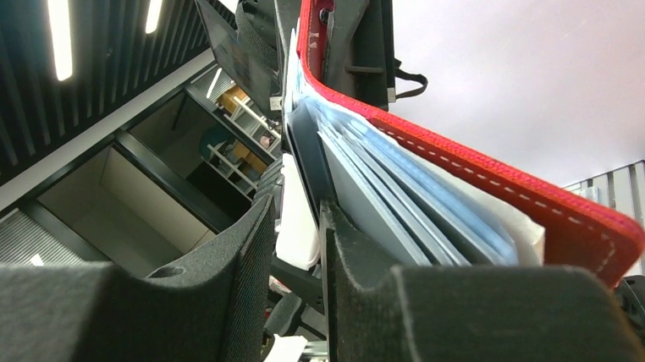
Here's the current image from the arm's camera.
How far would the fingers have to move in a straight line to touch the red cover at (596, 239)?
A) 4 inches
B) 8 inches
A
